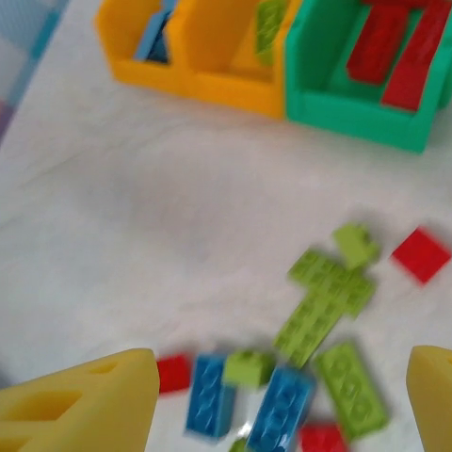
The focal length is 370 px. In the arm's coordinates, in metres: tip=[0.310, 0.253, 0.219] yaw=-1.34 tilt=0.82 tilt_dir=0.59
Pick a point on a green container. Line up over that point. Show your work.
Green container: at (324, 99)
Spot straight below the gripper: (378, 347)
Error right in the picture ≈ -0.021 m
Error up in the picture ≈ 0.190 m
Picture right, in the arm's axes = (cos(yaw), sin(yaw)) = (cos(-1.34), sin(-1.34)) = (0.229, -0.973)
Picture up, in the arm's axes = (-sin(yaw), cos(yaw)) = (0.973, 0.229)
Move = error right × picture right + error up × picture up = -0.021 × (0.229, -0.973) + 0.190 × (0.973, 0.229) = (0.180, 0.064) m
Target = tip + move = (0.310, 0.253) + (0.180, 0.064) = (0.490, 0.317) m
Distance to move = √(0.180² + 0.064²) = 0.191 m
Lined up to begin with (within 0.02 m)? 0.191 ≥ 0.02, so no
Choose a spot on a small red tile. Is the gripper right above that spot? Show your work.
Small red tile: at (423, 254)
Spot straight below the gripper: (378, 347)
Error right in the picture ≈ 0.039 m
Error up in the picture ≈ 0.064 m
Picture right, in the arm's axes = (cos(yaw), sin(yaw)) = (cos(-1.34), sin(-1.34)) = (0.229, -0.973)
Picture up, in the arm's axes = (-sin(yaw), cos(yaw)) = (0.973, 0.229)
Move = error right × picture right + error up × picture up = 0.039 × (0.229, -0.973) + 0.064 × (0.973, 0.229) = (0.071, -0.023) m
Target = tip + move = (0.310, 0.253) + (0.071, -0.023) = (0.381, 0.230) m
Distance to move = √(0.071² + (-0.023)²) = 0.075 m
Lined up (within 0.02 m)? 0.075 ≥ 0.02, so no
